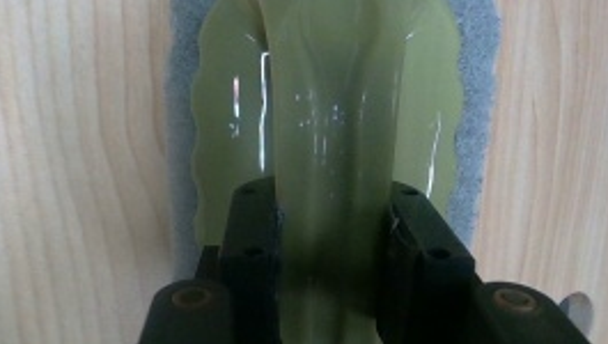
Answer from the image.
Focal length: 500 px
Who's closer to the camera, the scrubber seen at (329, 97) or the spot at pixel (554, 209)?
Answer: The scrubber seen at (329, 97)
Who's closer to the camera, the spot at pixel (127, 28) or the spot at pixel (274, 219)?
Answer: The spot at pixel (274, 219)
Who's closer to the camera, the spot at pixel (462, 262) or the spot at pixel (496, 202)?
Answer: The spot at pixel (462, 262)
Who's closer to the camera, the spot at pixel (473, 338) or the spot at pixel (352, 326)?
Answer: The spot at pixel (473, 338)
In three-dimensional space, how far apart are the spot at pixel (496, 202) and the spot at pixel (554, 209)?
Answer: 5.1cm
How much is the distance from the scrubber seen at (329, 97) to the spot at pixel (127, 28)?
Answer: 10.3cm
